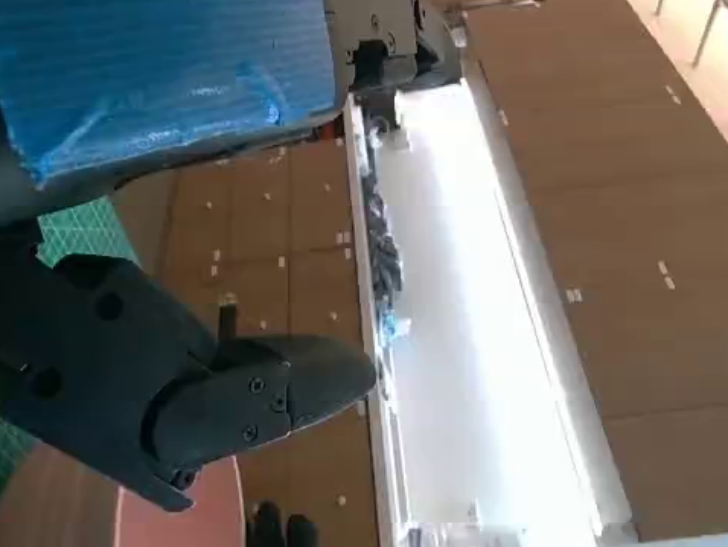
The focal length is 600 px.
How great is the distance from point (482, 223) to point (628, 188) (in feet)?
2.036

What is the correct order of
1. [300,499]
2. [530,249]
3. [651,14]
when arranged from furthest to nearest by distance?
[651,14] → [530,249] → [300,499]

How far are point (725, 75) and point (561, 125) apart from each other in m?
1.067

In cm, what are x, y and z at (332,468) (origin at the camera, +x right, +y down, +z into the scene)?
(-9.3, 57.9, 178.9)

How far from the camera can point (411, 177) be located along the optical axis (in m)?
2.923

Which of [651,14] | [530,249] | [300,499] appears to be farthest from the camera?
[651,14]

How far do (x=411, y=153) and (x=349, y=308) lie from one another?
3.903 feet

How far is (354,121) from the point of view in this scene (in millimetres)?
2840

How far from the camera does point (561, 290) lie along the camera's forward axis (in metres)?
2.170

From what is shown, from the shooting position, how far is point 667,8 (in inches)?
131.66

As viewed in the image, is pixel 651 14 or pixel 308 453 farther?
pixel 651 14

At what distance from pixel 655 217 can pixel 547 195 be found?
413mm

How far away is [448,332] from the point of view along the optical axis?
2402mm

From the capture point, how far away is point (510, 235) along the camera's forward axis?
255.4 centimetres

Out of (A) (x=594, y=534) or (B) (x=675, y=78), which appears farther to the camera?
(B) (x=675, y=78)

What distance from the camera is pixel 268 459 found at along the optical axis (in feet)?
5.942

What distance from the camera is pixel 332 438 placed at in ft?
6.056

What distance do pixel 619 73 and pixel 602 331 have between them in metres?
1.454

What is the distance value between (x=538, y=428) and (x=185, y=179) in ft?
5.855

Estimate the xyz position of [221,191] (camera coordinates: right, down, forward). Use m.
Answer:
(-0.614, -0.355, 2.562)

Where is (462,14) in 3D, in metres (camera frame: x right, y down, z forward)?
(0.548, -1.445, 3.293)

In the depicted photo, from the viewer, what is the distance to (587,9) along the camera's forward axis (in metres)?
3.173

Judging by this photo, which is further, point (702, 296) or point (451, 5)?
point (451, 5)
